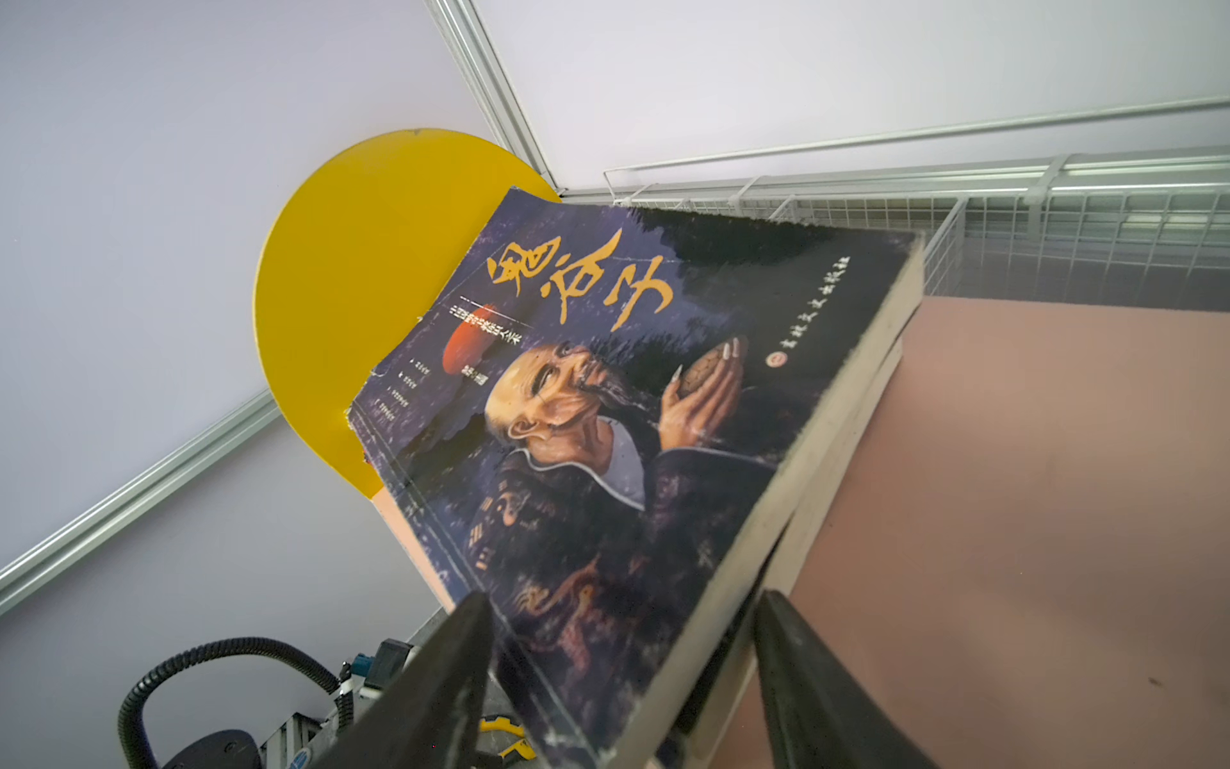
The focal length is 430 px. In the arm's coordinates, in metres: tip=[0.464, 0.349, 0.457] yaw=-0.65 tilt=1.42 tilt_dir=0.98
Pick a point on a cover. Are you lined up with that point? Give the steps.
Cover: pixel (578, 420)
Going straight down, the gripper lands at: (615, 616)
Gap right in the picture ≈ -0.005 m
Gap up in the picture ≈ 0.046 m
Picture right, in the arm's axes = (cos(yaw), sin(yaw)) = (cos(-0.65), sin(-0.65)) = (0.796, -0.605)
Picture up, in the arm's axes = (-sin(yaw), cos(yaw)) = (0.605, 0.796)
Move = gap right * picture right + gap up * picture up = -0.005 * (0.796, -0.605) + 0.046 * (0.605, 0.796) = (0.024, 0.040) m
New position = tip + move = (0.464, 0.349) + (0.024, 0.040) = (0.488, 0.389) m
Distance to move = sqrt(0.024^2 + 0.040^2) = 0.047 m
Lined up (within 0.02 m)? 0.047 >= 0.02, so no
